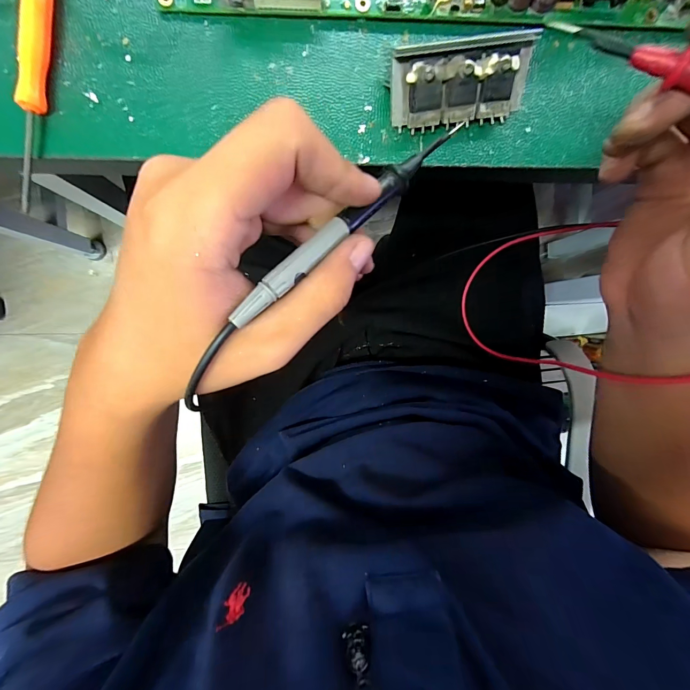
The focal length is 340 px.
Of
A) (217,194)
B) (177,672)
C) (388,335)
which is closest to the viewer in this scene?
(217,194)

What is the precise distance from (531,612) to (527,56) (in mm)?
276

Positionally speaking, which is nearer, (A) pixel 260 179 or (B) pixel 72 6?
(A) pixel 260 179

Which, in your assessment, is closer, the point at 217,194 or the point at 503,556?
the point at 217,194

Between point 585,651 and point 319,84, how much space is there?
304 mm

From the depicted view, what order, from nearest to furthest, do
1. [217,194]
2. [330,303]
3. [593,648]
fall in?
[217,194] → [330,303] → [593,648]

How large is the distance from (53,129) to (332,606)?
0.286m

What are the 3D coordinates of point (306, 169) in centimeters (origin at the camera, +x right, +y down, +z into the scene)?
(-1.1, -5.2, 10.0)

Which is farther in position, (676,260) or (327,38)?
(327,38)

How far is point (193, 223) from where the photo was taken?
93 millimetres

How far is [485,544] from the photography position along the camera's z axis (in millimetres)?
212

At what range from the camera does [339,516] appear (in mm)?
247

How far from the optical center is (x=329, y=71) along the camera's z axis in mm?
179

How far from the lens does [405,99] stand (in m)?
0.170

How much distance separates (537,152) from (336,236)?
142mm

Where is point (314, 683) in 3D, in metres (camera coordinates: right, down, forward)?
(-0.014, 0.153, 0.154)

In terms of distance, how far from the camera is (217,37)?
0.573ft

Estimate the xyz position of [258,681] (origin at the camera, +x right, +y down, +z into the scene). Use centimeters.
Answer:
(-4.1, 16.0, 16.2)

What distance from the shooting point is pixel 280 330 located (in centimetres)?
12.5

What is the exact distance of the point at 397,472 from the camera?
273mm

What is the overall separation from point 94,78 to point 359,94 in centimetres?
13.4

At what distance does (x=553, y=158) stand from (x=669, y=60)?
7.7cm

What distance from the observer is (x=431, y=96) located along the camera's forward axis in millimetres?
167
